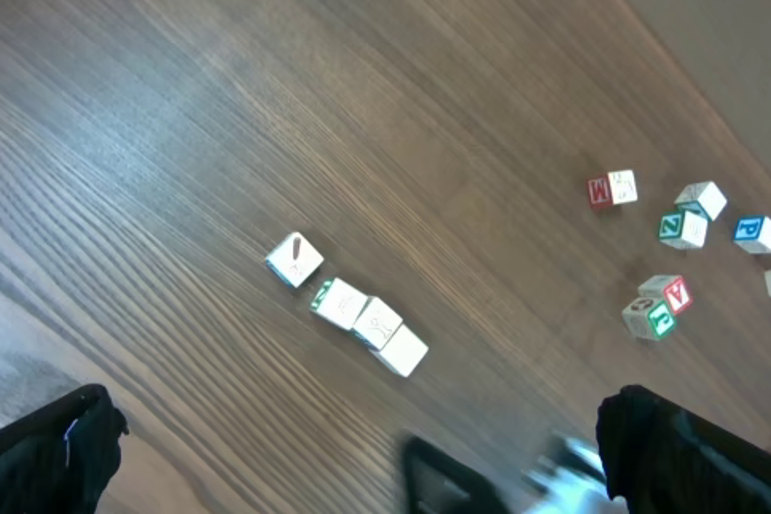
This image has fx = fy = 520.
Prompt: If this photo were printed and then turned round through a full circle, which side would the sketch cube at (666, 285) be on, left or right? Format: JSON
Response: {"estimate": "right"}

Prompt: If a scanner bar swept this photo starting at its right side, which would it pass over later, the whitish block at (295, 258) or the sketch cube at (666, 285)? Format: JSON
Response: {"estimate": "the whitish block"}

